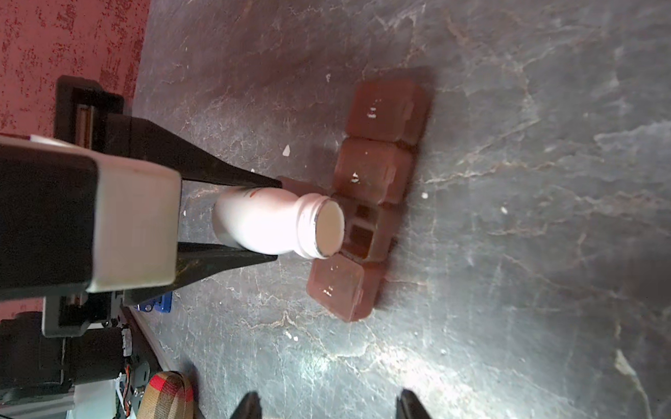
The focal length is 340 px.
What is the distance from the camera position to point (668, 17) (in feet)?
0.396

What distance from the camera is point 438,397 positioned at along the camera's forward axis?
6.22 inches

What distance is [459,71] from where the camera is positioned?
0.564ft

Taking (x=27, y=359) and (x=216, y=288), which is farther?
(x=27, y=359)

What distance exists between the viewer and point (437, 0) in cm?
18.6

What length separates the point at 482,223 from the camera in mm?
155

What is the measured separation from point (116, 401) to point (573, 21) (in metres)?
0.621

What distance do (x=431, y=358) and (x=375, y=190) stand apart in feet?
0.260

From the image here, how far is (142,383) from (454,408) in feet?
1.325

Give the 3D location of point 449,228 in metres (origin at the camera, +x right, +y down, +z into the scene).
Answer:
(0.053, 0.009, 0.165)

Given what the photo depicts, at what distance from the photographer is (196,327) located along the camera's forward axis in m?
0.338

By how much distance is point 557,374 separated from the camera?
0.422 feet

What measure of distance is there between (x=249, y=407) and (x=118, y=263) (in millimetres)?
47

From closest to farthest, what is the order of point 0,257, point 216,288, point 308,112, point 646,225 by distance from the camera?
point 0,257
point 646,225
point 308,112
point 216,288

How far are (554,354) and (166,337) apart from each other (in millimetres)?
388

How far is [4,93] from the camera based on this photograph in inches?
21.66

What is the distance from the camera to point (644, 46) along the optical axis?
0.124m

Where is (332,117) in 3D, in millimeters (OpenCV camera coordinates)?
(-3, -57, 232)

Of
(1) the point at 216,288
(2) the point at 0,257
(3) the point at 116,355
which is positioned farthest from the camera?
(3) the point at 116,355

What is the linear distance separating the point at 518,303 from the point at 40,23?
0.782 m

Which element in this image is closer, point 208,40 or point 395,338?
point 395,338

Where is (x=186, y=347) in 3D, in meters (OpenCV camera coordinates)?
(-0.153, 0.133, 0.346)

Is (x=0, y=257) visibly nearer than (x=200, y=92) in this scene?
Yes
